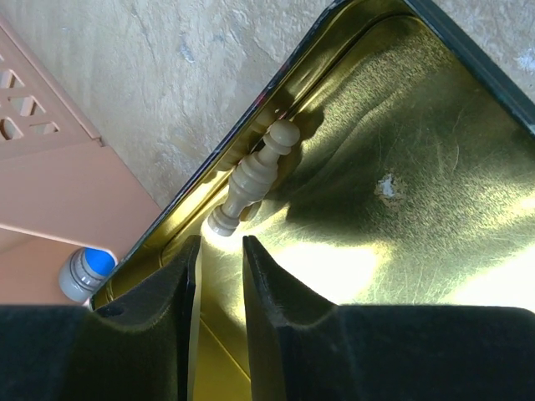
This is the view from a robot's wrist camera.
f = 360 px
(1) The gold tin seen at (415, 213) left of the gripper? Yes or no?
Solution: no
